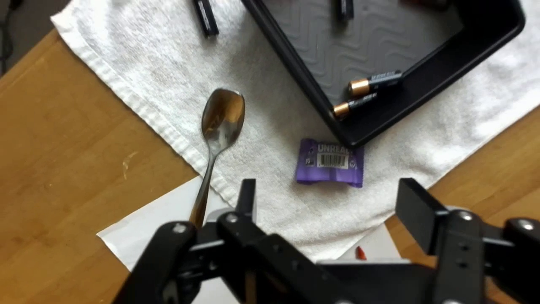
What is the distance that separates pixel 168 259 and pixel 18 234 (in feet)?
1.151

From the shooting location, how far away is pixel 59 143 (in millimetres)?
309

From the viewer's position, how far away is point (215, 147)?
0.306m

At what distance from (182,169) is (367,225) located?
210 mm

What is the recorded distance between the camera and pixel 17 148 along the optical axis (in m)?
0.309

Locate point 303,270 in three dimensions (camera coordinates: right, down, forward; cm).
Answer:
(0.9, 3.1, 8.4)

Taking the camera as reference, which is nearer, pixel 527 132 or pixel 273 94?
pixel 273 94

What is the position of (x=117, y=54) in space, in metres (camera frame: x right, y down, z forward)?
(-0.139, -0.090, 0.279)

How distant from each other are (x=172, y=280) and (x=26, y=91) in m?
0.304

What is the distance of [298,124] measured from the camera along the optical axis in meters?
0.308

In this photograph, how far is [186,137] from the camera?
0.308 meters

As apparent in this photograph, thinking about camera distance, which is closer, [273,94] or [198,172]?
[273,94]

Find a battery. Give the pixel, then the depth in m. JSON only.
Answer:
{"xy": [206, 16], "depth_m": 0.263}

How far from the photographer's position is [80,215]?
0.334 metres

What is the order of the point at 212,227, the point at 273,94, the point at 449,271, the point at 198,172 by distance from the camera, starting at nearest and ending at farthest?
the point at 449,271, the point at 212,227, the point at 273,94, the point at 198,172

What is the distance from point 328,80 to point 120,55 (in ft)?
0.629

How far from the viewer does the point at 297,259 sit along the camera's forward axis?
0.088 m

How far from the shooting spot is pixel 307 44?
0.929ft

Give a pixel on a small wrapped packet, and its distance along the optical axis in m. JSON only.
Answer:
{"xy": [330, 170], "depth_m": 0.317}

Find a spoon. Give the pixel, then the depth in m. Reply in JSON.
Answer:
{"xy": [223, 122], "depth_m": 0.290}
